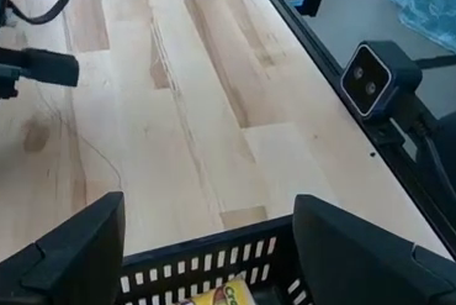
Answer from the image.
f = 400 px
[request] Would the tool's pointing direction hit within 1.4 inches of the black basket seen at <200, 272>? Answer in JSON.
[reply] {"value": false}
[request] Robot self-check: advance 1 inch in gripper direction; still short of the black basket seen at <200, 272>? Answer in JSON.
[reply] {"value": true}
